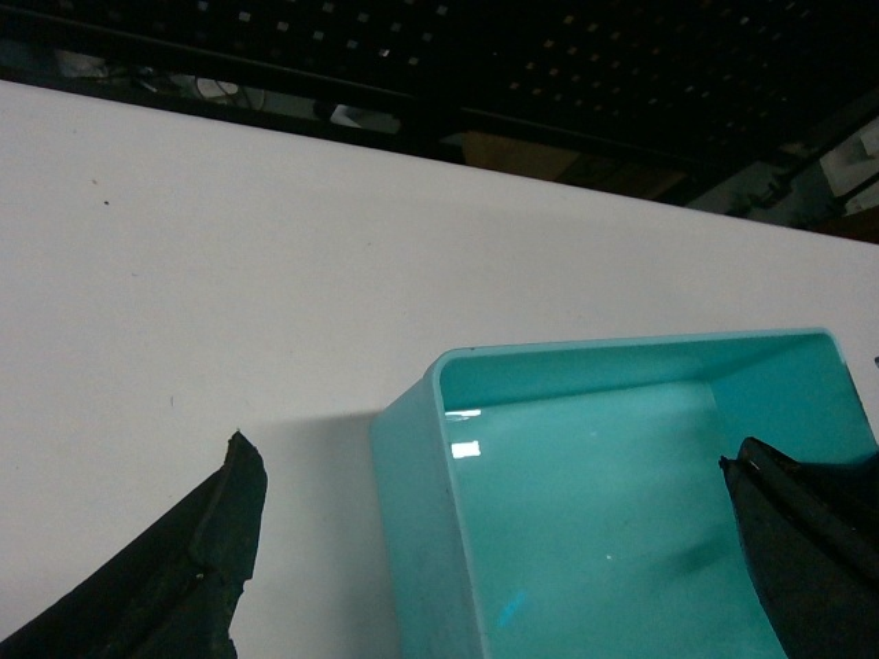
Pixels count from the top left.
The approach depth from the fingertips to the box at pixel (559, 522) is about 16.2 cm.
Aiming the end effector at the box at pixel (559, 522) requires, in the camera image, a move down.
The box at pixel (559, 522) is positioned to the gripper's right.
